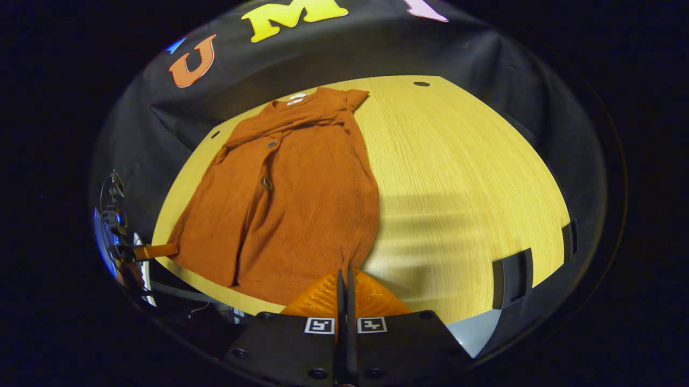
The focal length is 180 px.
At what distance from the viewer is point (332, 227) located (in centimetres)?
20.0

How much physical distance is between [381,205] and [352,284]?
121 mm

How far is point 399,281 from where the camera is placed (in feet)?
0.509

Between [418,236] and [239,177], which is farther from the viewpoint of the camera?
[239,177]

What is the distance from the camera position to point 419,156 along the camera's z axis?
24.5cm

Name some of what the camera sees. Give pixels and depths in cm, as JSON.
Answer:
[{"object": "garment", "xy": [290, 199], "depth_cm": 23.5}, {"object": "counter", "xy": [463, 177], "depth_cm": 20.5}]

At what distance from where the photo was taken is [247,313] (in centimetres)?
15.1

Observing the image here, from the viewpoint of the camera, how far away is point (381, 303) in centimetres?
8.8

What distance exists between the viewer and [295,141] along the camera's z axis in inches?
12.68

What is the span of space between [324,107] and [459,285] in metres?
0.470

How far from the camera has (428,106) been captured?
0.325m

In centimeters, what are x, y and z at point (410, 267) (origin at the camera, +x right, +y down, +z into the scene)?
(7.0, 8.5, 16.1)

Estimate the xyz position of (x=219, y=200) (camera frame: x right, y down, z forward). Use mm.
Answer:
(-242, 6, 271)

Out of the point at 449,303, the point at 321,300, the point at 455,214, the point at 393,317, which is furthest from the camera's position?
the point at 455,214

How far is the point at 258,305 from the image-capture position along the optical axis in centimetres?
15.8

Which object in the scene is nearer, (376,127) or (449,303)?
(449,303)

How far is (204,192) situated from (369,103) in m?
0.473

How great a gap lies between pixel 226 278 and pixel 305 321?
19.6cm
